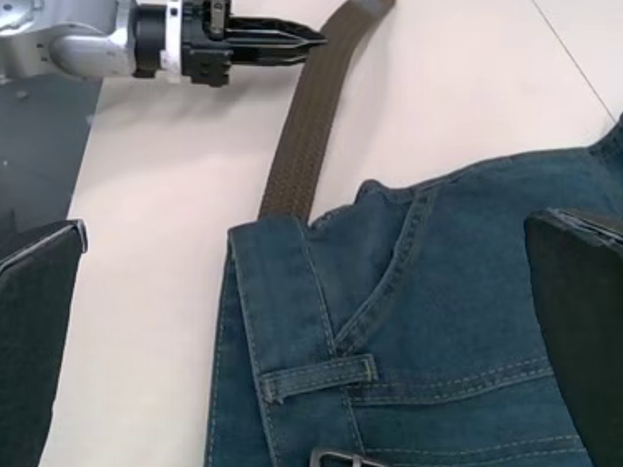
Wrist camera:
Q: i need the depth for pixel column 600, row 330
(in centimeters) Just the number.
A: 8.1
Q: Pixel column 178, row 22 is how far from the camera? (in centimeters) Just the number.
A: 43.1
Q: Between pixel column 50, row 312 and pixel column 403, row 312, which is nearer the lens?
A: pixel column 50, row 312
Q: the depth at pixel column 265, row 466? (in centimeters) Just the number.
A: 28.6
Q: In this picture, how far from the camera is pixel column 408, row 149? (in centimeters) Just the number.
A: 45.9
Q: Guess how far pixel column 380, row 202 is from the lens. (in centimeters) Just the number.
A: 38.9
